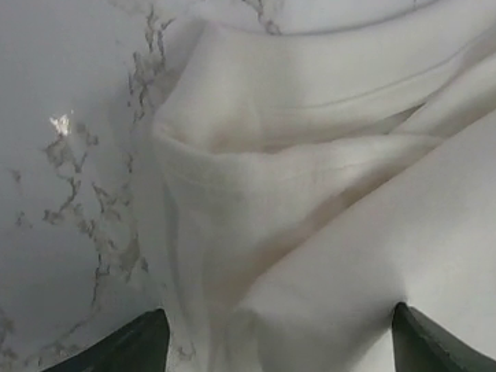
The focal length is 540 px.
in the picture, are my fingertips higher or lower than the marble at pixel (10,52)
lower
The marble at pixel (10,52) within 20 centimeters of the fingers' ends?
yes
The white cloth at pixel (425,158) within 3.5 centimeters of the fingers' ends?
no
